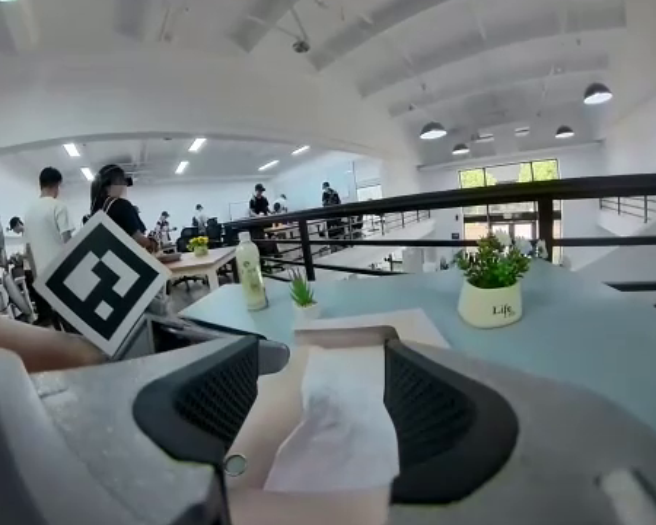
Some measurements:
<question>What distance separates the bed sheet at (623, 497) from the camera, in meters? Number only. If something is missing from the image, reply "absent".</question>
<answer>absent</answer>
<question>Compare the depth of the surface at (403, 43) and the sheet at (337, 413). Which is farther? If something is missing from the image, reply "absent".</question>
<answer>surface at (403, 43)</answer>
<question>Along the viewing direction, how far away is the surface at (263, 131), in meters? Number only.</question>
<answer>2.86</answer>
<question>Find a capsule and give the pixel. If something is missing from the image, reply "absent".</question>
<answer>absent</answer>
